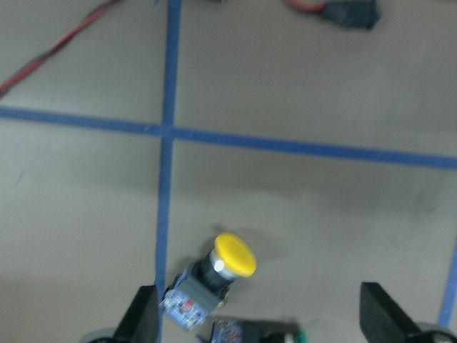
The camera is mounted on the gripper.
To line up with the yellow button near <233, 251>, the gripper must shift left.
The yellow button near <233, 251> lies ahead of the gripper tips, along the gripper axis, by 9.2 cm.
